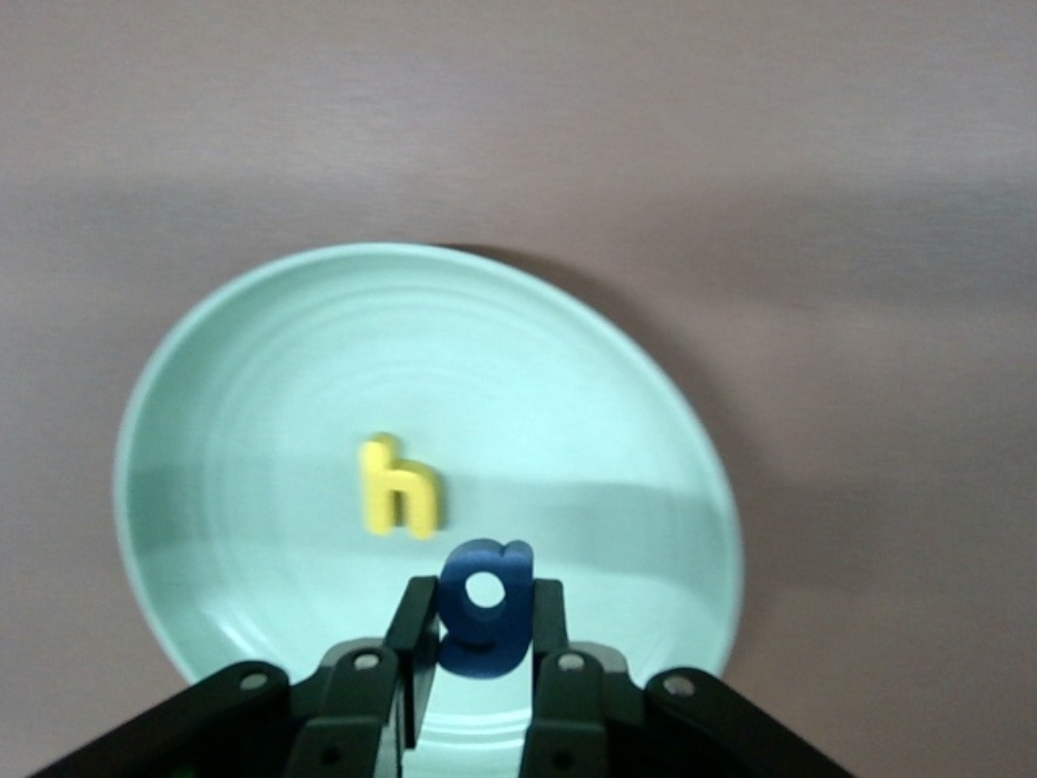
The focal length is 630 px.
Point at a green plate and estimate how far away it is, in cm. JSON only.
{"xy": [563, 444], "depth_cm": 19.9}
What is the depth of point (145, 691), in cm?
26.9
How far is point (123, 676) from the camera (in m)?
0.269
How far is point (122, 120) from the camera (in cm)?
19.8
